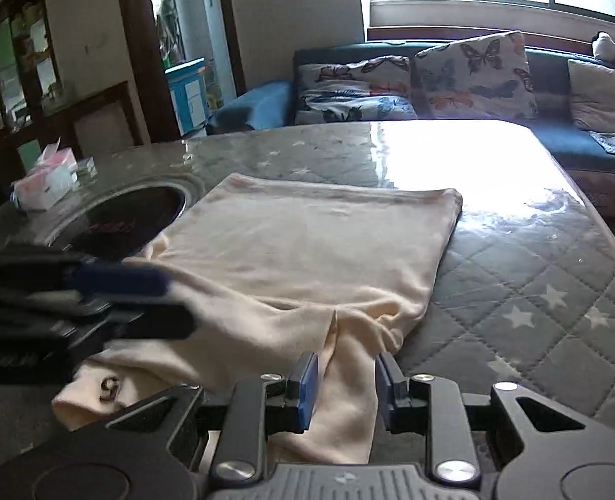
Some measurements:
the tissue pack at column 44, row 183 behind the cream garment at column 305, row 248 (depth):
25.1cm
dist the tissue pack at column 44, row 183 to the cream garment at column 305, row 248:
57.3cm
depth reading for the cream sleeve at column 345, row 406:
16.7cm
the spot at pixel column 284, row 56 depth (from camera):
207.3cm
